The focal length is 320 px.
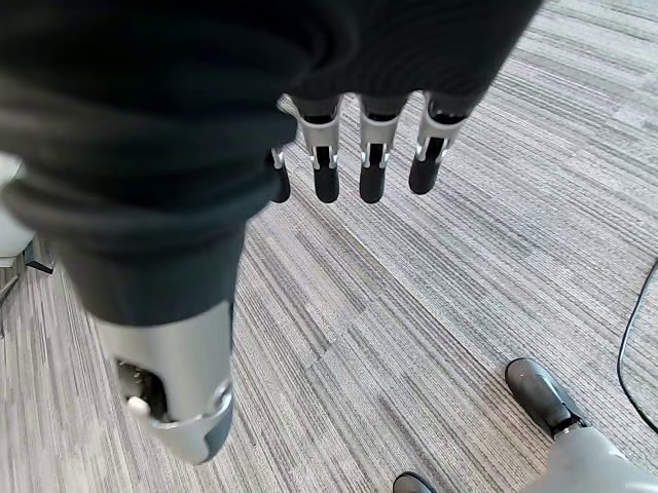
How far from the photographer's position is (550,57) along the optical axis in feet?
2.114

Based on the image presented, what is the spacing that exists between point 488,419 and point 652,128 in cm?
55.5

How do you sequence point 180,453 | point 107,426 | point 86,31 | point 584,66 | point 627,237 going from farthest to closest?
point 107,426 > point 584,66 > point 627,237 > point 180,453 > point 86,31

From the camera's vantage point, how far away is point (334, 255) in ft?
2.405

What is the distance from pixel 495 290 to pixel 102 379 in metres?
1.133

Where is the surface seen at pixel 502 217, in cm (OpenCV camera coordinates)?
(34.4, -7.9, 59.6)

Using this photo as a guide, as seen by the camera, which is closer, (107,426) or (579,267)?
(579,267)

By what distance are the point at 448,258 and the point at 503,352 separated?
0.185 m

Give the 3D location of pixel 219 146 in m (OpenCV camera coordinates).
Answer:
(-0.014, -0.017, 0.048)

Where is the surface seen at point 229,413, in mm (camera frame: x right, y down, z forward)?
(-20, 37, 78)

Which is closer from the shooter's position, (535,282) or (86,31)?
(86,31)

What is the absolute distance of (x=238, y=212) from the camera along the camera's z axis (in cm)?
5.4

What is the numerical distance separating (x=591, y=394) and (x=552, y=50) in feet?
2.119

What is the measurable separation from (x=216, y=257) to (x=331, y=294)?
660 mm

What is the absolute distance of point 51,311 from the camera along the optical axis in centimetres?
131.2

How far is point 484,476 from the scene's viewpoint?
50.0cm

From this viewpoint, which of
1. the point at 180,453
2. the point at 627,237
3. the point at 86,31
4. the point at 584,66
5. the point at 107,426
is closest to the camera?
the point at 86,31

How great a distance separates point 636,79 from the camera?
563mm

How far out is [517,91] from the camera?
65.3 cm

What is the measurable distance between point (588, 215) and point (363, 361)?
462 millimetres

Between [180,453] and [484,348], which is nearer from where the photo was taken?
[180,453]

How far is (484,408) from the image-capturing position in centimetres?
52.5

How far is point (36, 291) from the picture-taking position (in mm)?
1437
